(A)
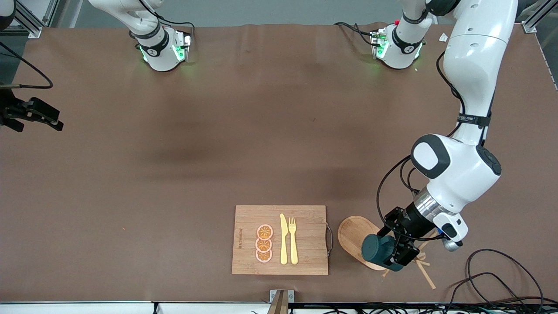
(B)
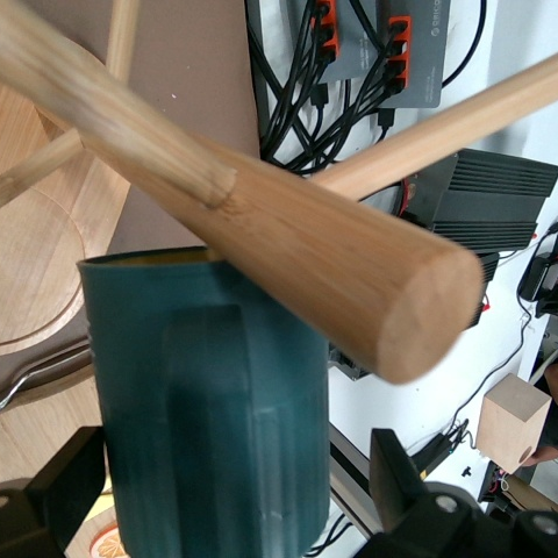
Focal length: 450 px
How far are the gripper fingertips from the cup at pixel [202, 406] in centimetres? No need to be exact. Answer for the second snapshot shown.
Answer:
7
